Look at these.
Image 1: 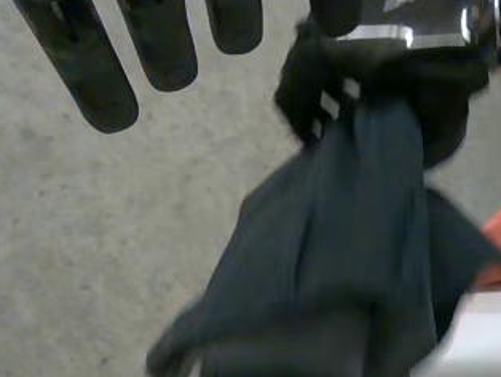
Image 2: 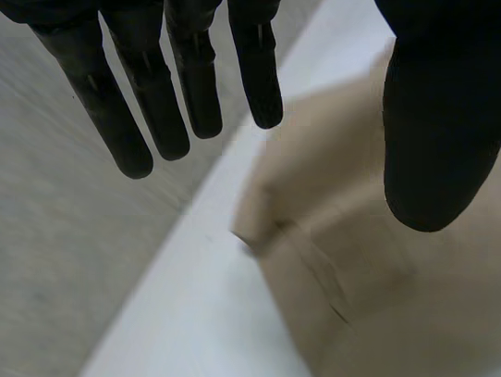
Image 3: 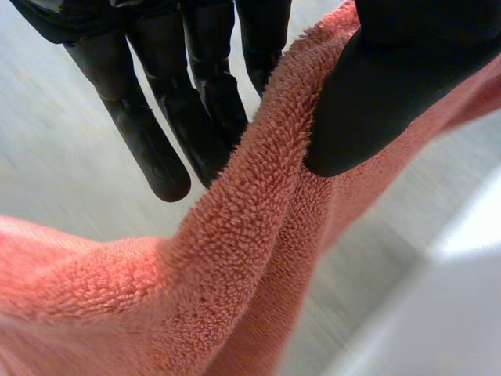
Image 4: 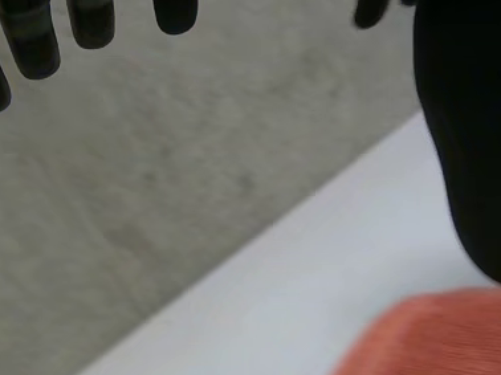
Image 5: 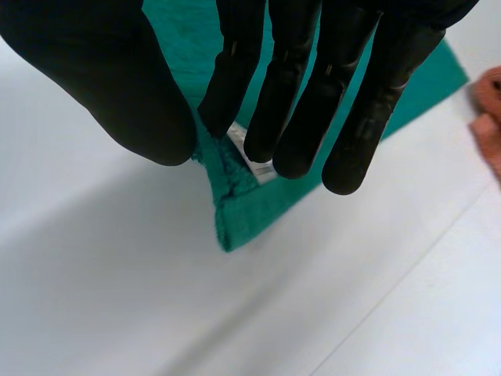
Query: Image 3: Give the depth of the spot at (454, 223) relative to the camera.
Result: 29 in
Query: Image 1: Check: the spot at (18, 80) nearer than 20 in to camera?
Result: No
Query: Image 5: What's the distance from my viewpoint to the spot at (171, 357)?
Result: 8 in
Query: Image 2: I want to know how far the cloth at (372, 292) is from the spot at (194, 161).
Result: 17 in
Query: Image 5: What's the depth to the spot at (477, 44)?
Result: 15 in
